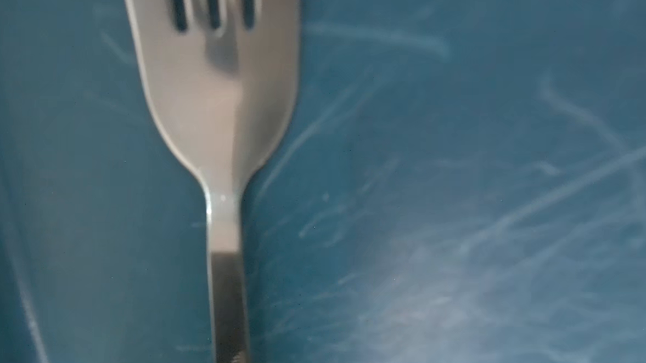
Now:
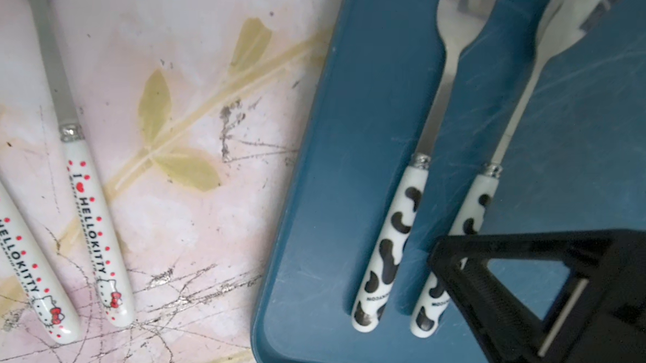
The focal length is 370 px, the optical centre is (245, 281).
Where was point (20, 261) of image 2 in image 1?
out of view
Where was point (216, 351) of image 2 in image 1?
out of view
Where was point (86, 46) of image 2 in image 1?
out of view
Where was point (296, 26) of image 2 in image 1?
out of view
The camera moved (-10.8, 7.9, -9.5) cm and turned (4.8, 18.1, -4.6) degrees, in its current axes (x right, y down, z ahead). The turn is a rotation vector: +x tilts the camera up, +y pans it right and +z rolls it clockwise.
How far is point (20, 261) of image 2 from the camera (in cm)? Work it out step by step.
Same point in image 1: out of view, so can't triangulate
Depth by eye ~ 15.8 cm
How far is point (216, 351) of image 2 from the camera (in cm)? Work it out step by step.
Same point in image 1: out of view, so can't triangulate
Depth by eye ~ 20.9 cm
